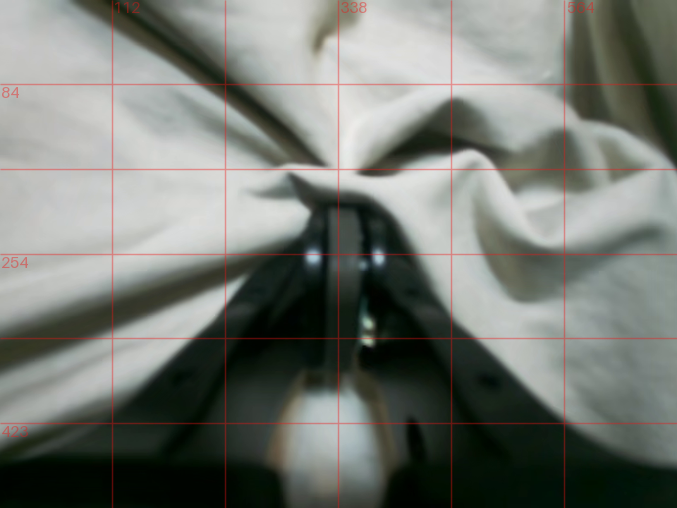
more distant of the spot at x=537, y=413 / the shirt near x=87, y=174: the shirt near x=87, y=174
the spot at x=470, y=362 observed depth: 6.7 cm
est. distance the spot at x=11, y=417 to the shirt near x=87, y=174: 6.8 cm
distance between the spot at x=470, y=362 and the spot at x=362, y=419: 5.3 cm
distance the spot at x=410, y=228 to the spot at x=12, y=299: 10.7 cm
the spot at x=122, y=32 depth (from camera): 10.3 cm
